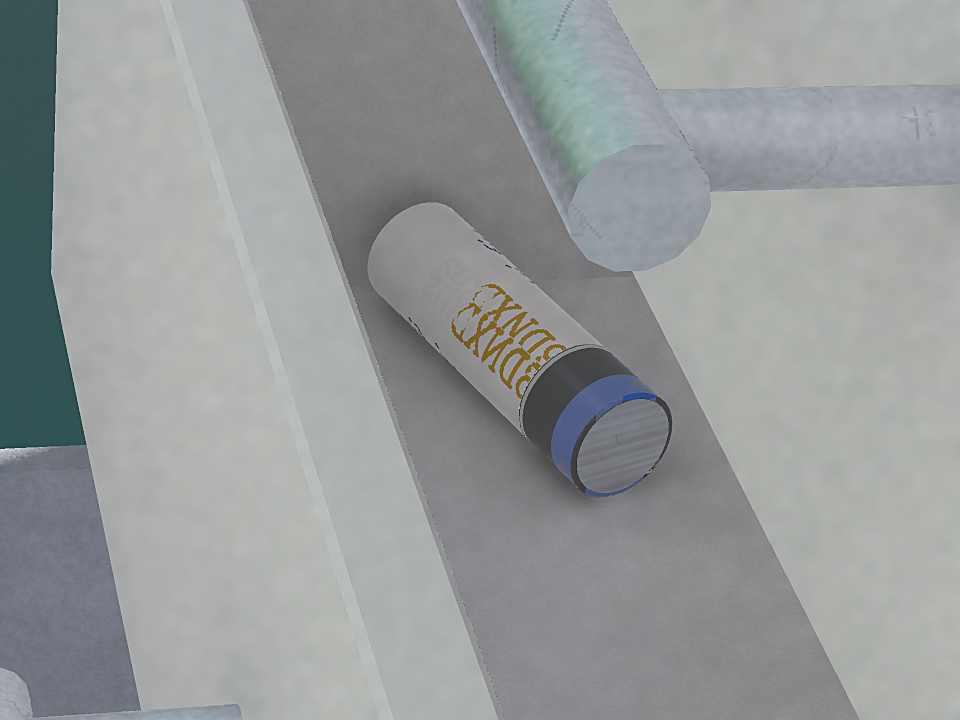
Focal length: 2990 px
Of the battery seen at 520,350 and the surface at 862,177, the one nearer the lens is the surface at 862,177.
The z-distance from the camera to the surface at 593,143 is 8.6 in.
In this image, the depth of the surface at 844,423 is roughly 10.4 in.
